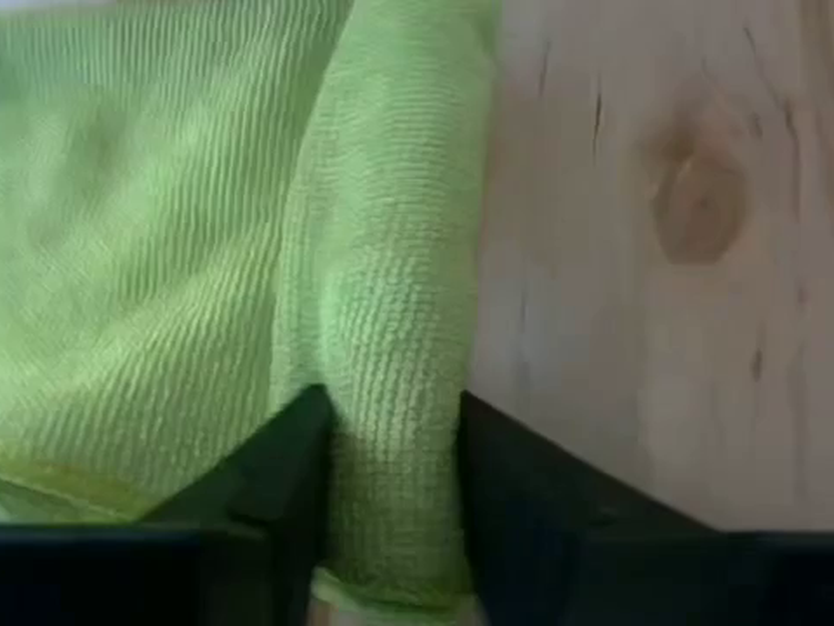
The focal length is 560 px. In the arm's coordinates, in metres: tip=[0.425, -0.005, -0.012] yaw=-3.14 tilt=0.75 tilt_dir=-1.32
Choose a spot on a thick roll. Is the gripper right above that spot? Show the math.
Thick roll: pixel (381, 298)
Spot straight below the gripper: (395, 416)
Gap right in the picture ≈ 0.001 m
Gap up in the picture ≈ 0.016 m
Picture right, in the arm's axes = (cos(yaw), sin(yaw)) = (cos(-3.14), sin(-3.14)) = (-1.000, -0.002)
Picture up, in the arm's axes = (-sin(yaw), cos(yaw)) = (0.002, -1.000)
Move = gap right × picture right + gap up × picture up = 0.001 × (-1.000, -0.002) + 0.016 × (0.002, -1.000) = (-0.001, -0.016) m
Target = tip + move = (0.425, -0.005) + (-0.001, -0.016) = (0.424, -0.021) m
Distance to move = √((-0.001)² + (-0.016)²) = 0.016 m
Lined up (within 0.02 m)? 0.016 < 0.02, so yes
